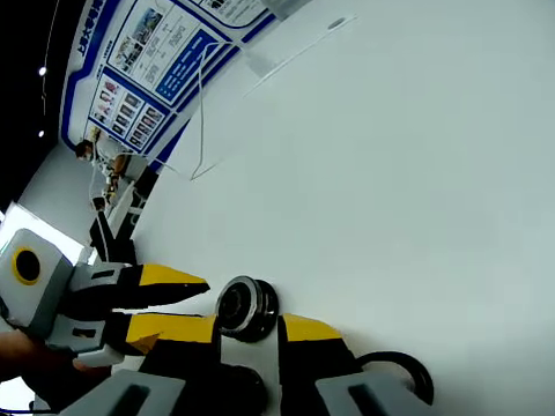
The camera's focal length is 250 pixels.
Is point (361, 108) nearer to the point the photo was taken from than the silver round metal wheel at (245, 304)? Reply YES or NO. NO.
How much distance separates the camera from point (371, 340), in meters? 0.094 meters.
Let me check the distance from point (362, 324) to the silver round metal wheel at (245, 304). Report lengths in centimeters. 6.7 centimeters.
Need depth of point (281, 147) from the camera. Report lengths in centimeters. 24.4 centimeters.
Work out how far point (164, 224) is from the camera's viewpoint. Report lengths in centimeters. 40.9 centimeters.
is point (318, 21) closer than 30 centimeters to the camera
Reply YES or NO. NO.
